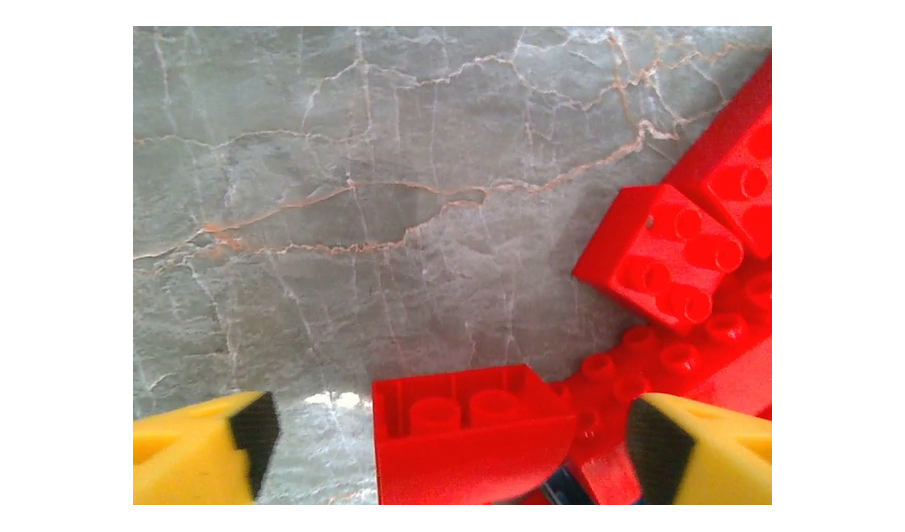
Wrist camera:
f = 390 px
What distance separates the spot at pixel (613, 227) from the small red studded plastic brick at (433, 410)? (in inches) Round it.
3 inches
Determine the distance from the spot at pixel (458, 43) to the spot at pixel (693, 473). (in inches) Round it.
4 inches
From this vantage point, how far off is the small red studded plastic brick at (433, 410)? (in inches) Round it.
4 inches
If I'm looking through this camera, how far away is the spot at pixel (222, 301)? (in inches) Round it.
4 inches
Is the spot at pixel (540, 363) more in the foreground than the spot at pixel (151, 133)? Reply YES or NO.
NO
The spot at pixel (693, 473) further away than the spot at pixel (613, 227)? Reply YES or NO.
NO
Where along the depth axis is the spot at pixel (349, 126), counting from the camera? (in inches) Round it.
4 inches
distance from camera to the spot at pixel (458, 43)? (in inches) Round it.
4 inches
